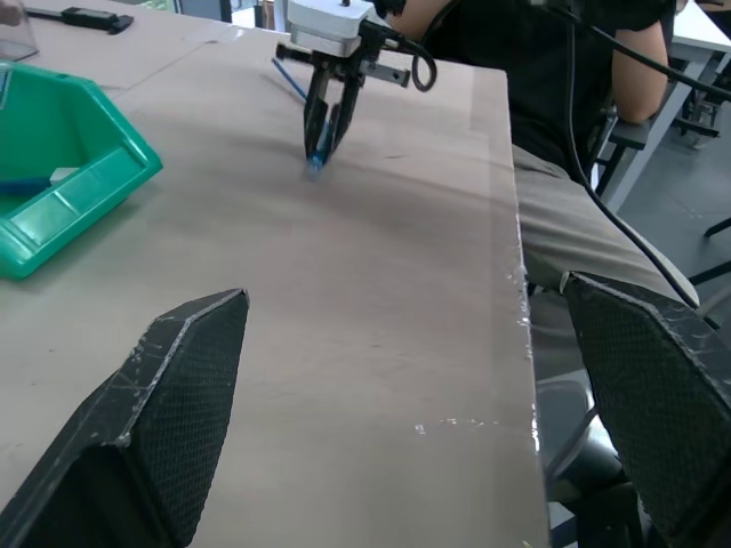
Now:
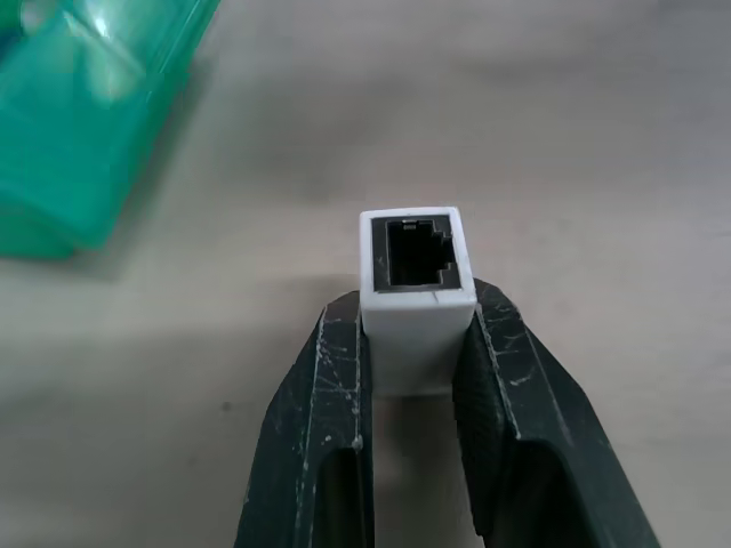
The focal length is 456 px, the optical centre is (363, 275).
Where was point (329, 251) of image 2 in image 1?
[124, 306]
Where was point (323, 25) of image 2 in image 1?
[200, 200]
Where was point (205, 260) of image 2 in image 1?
[71, 298]
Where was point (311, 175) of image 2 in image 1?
[141, 272]
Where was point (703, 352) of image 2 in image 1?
[249, 381]
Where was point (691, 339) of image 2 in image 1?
[248, 376]
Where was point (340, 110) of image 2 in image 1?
[176, 245]
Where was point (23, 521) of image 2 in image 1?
out of view
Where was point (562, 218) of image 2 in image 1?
hidden
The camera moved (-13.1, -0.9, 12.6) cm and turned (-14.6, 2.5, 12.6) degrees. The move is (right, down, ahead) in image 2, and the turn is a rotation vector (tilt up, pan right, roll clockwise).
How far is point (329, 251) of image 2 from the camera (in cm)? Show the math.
Match in image 1: (124, 306)
Lens distortion: small
Without the rotation = (124, 306) rotated by (14.6, -2.5, -12.6) degrees = (98, 245)
Disparity in x = 98 − 329 = -231 px
Pixels from centre = 98 − 363 = -265 px
Depth = (focal length × move right − pixels from centre × move ahead) / disparity = (456 × (-13.1) − (-265) × 12.6) / (-231) = (-5973.6 − (-3339)) / (-231) = -2634.6 / (-231) = 11.4 cm
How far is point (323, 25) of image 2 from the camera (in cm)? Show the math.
Match in image 1: (200, 200)
Lens distortion: small
Without the rotation = (200, 200) rotated by (14.6, -2.5, -12.6) degrees = (138, 116)
Disparity in x = 138 − 323 = -185 px
Pixels from centre = 138 − 363 = -225 px
Depth = (focal length × move right − pixels from centre × move ahead) / disparity = (456 × (-13.1) − (-225) × 12.6) / (-185) = (-5973.6 − (-2835)) / (-185) = -3138.6 / (-185) = 17.0 cm
